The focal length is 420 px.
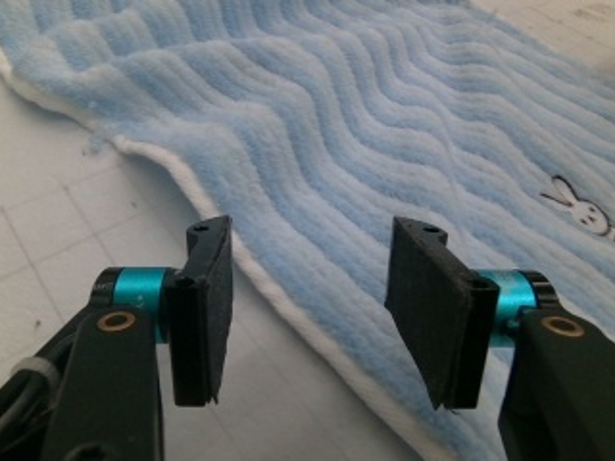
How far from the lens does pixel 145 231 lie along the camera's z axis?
12.9 cm

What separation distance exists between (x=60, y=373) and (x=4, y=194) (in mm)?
93

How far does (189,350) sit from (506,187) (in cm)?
15.3

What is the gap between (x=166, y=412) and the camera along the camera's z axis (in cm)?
9.7

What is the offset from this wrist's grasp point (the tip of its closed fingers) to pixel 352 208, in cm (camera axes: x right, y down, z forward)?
(1.6, -1.4, 3.8)

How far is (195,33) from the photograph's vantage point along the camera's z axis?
0.198 m

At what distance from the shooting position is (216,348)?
7.7 cm

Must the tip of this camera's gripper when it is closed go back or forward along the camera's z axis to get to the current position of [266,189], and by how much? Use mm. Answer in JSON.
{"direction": "forward", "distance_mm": 34}

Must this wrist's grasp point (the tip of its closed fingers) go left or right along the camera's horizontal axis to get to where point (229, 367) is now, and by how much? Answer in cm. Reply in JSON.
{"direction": "left", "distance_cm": 2.1}

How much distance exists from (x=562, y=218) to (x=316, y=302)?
0.113 meters

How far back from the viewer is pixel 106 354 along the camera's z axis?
5.8cm

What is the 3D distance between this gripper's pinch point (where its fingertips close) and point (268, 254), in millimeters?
22

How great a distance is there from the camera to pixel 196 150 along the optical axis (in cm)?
14.7

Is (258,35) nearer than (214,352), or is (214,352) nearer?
(214,352)

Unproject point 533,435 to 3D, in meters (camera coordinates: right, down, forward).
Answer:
(0.035, 0.032, 0.069)

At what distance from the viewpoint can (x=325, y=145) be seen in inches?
6.69

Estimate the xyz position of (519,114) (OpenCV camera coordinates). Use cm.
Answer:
(10.6, -5.9, 21.9)

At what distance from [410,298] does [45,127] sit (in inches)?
5.60

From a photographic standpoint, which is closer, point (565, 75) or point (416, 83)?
point (416, 83)

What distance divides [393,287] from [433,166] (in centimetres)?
8.7

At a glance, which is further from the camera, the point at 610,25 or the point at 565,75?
the point at 610,25

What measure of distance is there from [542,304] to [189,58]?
16.2 centimetres

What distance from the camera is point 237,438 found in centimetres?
9.8

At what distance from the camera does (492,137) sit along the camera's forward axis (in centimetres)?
20.0

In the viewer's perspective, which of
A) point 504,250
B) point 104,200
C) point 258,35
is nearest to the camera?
point 104,200

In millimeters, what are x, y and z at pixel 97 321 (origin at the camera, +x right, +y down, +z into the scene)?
(-34, 15, 64)

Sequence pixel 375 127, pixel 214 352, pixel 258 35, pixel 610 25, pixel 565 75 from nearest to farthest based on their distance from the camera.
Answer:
pixel 214 352, pixel 375 127, pixel 258 35, pixel 565 75, pixel 610 25
